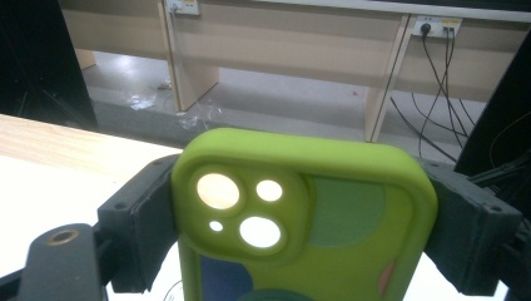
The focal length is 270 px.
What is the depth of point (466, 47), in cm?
115.1
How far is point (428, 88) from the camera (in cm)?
128.1
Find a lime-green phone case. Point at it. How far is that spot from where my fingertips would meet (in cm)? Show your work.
Where the fingertips would meet: at (286, 166), depth ≈ 11.2 cm
Lime-green phone case: at (307, 211), depth ≈ 7.9 cm
Forward = object depth − fingertip depth = 7.9 − 11.2 = -3.3 cm
Right of the fingertips ≈ 0.3 cm
Down from the fingertips ≈ 1.1 cm
Straight-line distance = √(forward² + right² + down²) = √((-3.3)² + 0.3² + 1.1²) = 3.5 cm
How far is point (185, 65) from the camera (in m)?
1.653
